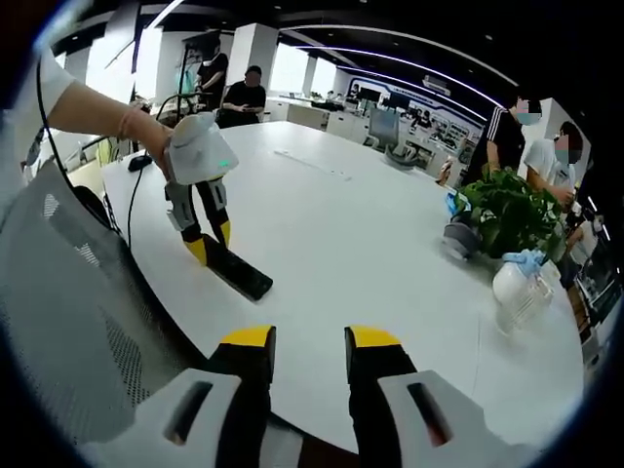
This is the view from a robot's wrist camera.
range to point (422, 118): 4.26 metres.
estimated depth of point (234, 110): 2.07 metres.
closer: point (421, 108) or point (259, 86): Point (259, 86).
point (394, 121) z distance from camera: 2.29 metres.
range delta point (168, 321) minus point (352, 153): -0.70 metres.
